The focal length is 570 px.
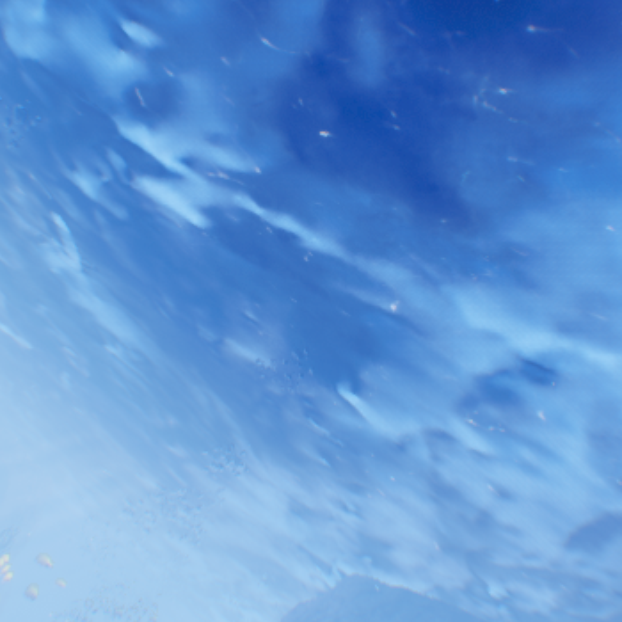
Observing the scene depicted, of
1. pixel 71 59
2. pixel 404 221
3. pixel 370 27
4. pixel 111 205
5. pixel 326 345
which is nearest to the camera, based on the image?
pixel 370 27

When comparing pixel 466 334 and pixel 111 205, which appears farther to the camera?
pixel 111 205

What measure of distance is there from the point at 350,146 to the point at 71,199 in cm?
955

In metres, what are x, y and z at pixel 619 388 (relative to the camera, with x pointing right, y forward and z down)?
(5.07, 9.48, 1.22)

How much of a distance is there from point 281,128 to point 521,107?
405cm

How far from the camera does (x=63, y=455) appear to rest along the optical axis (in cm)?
4200

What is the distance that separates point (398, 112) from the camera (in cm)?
807

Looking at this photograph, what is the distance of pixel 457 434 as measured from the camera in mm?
12957

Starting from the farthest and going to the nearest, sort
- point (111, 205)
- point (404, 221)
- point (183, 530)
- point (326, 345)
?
point (183, 530) → point (111, 205) → point (326, 345) → point (404, 221)

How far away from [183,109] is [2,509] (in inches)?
1843

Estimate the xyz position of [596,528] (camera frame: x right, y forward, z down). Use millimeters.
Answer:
(6074, 12561, 4550)

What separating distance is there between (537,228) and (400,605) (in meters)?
17.0

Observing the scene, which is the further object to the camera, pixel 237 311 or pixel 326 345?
pixel 237 311

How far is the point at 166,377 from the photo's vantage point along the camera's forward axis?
66.9 ft

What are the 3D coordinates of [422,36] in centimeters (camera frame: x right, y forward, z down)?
(145, 709, -360)

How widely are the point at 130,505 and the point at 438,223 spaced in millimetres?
37328

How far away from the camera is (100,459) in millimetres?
35739

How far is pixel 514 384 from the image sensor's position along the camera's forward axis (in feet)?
35.4

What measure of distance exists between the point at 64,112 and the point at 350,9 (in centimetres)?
814

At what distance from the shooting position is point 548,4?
6.09 m

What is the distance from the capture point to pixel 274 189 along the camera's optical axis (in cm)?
1063

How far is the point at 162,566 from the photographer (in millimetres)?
50652
